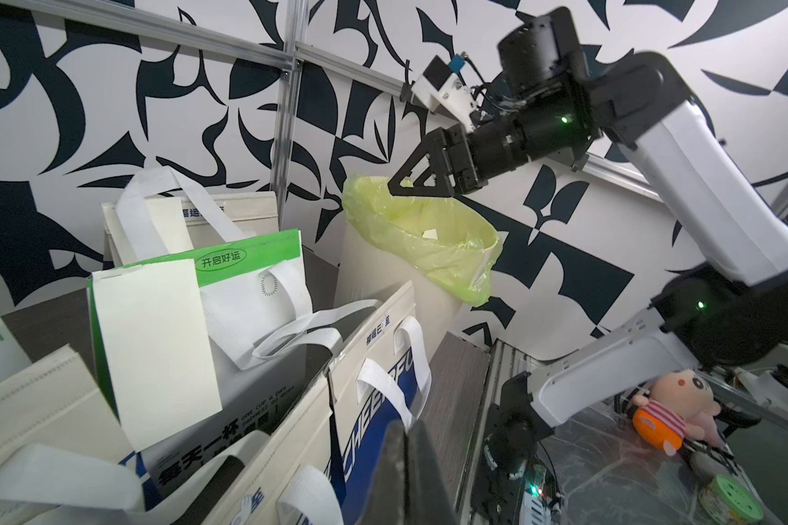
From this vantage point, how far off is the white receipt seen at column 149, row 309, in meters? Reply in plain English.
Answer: In camera coordinates, the white receipt seen at column 149, row 309 has a depth of 0.257 m.
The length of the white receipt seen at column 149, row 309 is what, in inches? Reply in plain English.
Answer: The length of the white receipt seen at column 149, row 309 is about 5.5 in.
